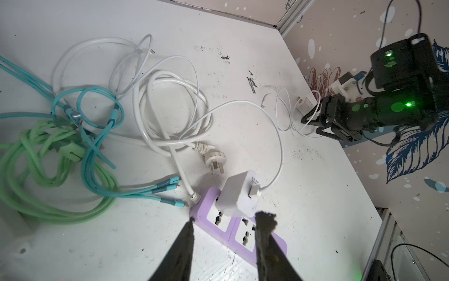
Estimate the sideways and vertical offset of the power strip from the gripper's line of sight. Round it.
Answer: right: 1 inch and down: 5 inches
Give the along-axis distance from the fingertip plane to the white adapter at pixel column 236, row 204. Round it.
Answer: about 3 inches
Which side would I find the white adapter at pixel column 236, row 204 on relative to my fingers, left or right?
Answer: right
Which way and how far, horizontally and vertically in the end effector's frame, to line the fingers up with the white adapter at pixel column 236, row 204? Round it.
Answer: right: 1 inch, then down: 2 inches
